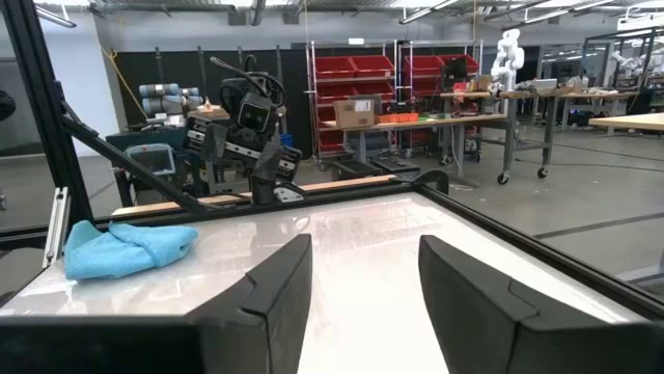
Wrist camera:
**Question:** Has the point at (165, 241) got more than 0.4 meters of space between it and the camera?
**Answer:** yes

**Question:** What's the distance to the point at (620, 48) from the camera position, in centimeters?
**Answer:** 479.3 centimeters

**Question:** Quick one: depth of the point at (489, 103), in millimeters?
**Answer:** 3923 millimeters

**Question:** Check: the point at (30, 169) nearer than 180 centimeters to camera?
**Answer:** no

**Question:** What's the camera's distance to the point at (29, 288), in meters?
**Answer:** 0.479 meters

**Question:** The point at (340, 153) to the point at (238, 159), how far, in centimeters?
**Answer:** 338.8 centimeters

